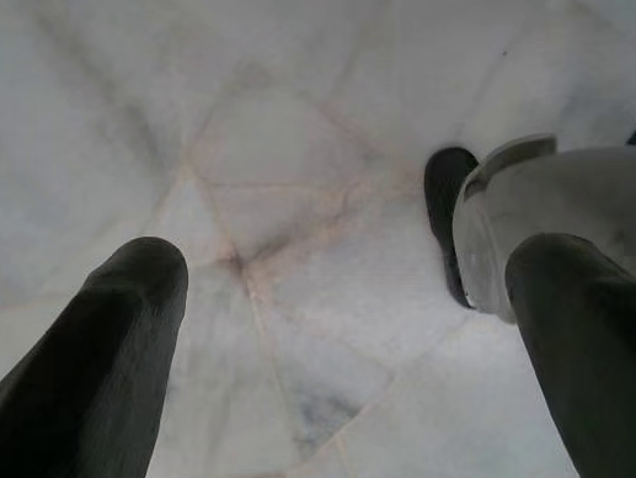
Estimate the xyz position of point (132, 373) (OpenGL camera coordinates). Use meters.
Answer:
(-0.026, -0.019, -0.071)

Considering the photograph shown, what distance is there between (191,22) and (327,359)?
0.426 m

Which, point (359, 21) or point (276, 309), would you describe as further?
point (276, 309)

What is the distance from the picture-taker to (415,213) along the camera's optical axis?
580 mm

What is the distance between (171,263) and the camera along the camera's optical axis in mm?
94

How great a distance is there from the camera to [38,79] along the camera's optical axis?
0.580m

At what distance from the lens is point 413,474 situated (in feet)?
2.133

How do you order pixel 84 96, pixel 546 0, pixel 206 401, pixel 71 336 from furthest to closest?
pixel 206 401
pixel 84 96
pixel 546 0
pixel 71 336

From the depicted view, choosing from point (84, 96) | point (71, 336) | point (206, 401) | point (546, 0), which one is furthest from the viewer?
point (206, 401)

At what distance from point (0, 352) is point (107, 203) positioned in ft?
0.876

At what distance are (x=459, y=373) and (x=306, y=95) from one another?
0.379 metres

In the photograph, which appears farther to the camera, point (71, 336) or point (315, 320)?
point (315, 320)

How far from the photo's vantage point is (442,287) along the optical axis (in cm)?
59.5

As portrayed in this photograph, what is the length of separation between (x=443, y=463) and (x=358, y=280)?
0.267 m

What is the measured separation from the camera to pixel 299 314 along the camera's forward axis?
0.617m

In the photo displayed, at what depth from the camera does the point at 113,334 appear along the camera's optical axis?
0.223 feet

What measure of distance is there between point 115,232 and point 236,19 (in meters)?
0.292

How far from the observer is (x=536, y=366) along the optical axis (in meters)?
0.095

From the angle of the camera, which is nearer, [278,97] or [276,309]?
[278,97]

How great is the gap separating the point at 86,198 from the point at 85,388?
609 millimetres

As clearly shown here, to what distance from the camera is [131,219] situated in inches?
24.01

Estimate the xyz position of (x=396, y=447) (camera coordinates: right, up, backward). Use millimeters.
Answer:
(101, -268, -644)

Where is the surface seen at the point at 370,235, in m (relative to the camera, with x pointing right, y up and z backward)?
(0.062, 0.004, -0.589)
